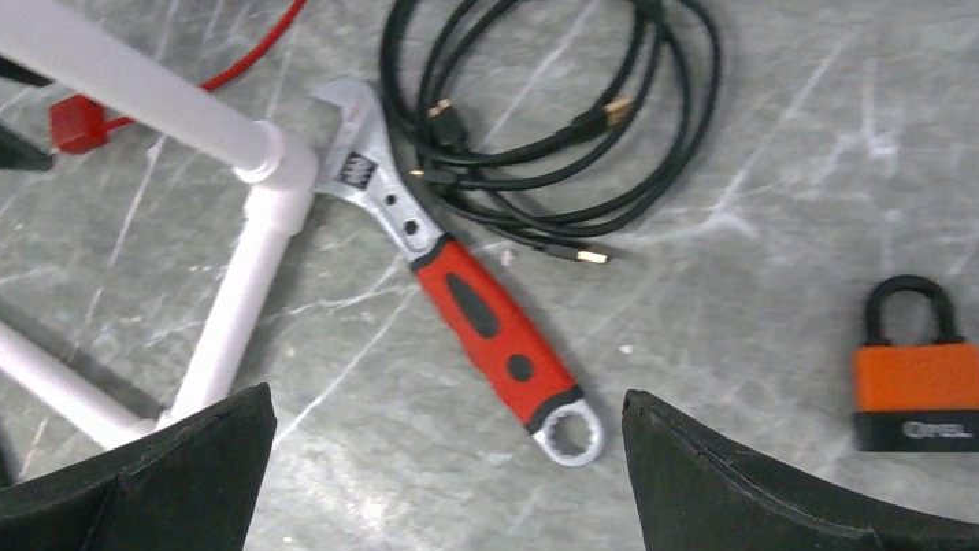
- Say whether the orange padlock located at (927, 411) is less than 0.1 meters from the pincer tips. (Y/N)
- N
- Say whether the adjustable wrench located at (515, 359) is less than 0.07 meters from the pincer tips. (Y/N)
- N
